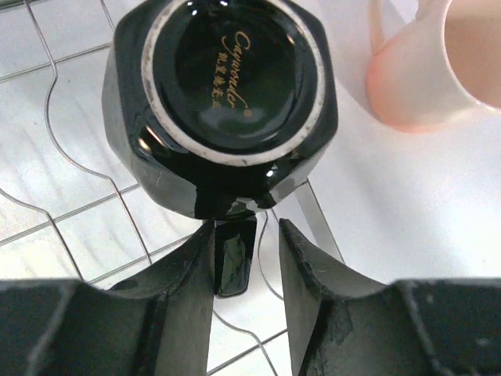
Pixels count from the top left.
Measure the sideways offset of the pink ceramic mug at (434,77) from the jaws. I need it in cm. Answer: I need to move sideways to line up with the pink ceramic mug at (434,77), and the move is 12 cm right.
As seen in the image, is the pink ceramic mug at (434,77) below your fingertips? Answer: No.
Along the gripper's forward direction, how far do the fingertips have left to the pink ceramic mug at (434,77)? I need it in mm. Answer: The pink ceramic mug at (434,77) lies ahead of the gripper tips, along the gripper axis, by 92 mm.
